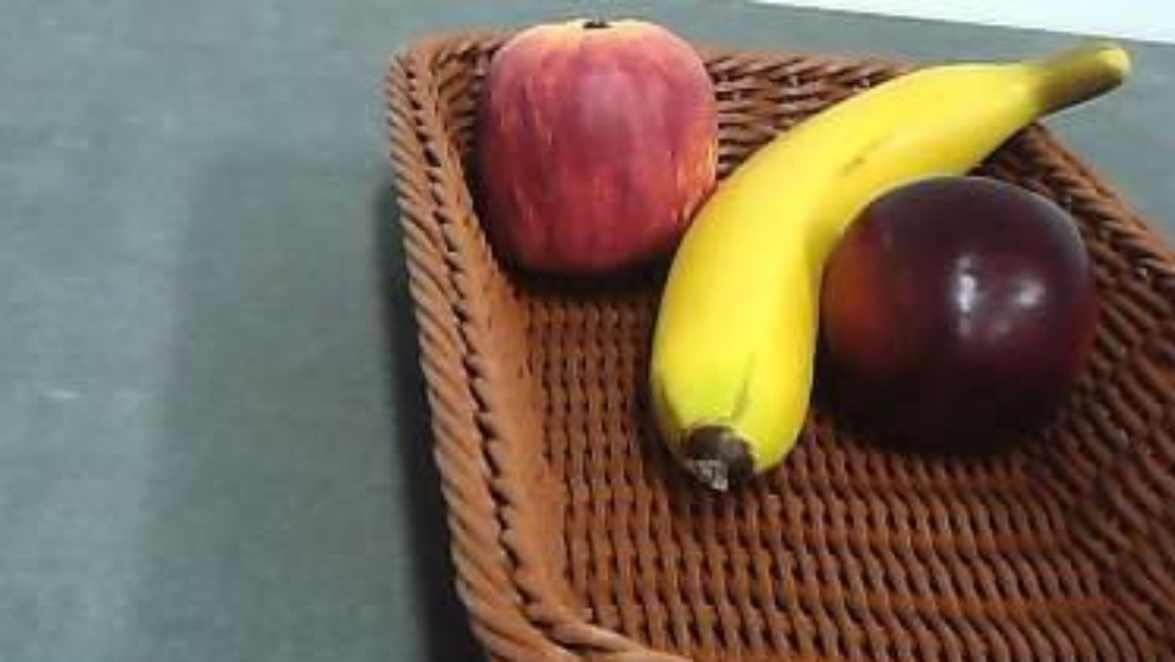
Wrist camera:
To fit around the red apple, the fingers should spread 66 millimeters.
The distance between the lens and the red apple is 378 millimeters.
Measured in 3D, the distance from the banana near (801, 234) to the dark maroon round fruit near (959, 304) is 48 millimeters.
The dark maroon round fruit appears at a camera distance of 334 millimeters.
